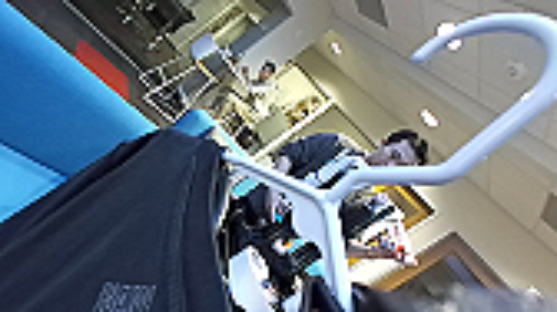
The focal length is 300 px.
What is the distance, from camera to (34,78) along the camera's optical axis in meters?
0.78

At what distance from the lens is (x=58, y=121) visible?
85.4cm

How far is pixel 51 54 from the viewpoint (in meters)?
0.80

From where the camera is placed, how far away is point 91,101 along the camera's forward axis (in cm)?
87.6

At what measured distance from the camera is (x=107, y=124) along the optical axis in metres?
0.92

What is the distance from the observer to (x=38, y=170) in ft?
3.04

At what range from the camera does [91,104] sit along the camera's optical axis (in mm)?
877

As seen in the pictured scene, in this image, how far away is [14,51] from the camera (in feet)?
2.41

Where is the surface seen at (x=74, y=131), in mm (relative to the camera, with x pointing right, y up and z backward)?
(-601, 99, -888)

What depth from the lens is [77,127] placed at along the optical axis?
0.89 meters
